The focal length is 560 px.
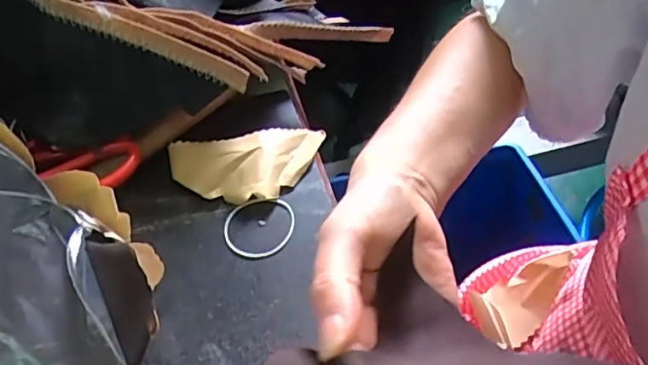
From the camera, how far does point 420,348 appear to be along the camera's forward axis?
23.9 cm

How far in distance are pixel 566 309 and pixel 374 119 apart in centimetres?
113.5

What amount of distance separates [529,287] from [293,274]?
197 mm

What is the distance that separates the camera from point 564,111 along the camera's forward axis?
357 millimetres

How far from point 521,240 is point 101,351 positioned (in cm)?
67.0

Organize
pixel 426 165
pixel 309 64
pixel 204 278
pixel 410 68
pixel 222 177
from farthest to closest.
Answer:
1. pixel 410 68
2. pixel 309 64
3. pixel 222 177
4. pixel 204 278
5. pixel 426 165

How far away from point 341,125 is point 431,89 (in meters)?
1.093

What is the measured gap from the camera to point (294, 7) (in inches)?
24.32

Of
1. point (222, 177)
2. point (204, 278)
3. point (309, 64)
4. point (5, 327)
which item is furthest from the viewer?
point (309, 64)

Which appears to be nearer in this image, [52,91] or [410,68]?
[52,91]

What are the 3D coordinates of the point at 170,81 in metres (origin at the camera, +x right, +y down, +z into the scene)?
(-0.122, -0.080, 0.444)

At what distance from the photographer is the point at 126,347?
1.089 ft

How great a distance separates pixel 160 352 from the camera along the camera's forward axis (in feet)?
1.187

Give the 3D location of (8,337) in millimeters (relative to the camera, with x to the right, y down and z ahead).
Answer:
(-193, 95, 341)

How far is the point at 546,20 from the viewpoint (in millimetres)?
333

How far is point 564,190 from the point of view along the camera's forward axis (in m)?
1.416

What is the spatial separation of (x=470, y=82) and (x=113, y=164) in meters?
0.282

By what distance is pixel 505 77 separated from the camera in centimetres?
37.9

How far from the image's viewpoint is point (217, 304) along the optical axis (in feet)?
1.262

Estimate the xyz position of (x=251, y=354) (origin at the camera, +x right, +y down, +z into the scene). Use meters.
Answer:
(-0.047, 0.112, 0.363)

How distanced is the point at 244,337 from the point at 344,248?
0.173m

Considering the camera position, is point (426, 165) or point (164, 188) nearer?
point (426, 165)

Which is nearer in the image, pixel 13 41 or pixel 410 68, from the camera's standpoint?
pixel 13 41
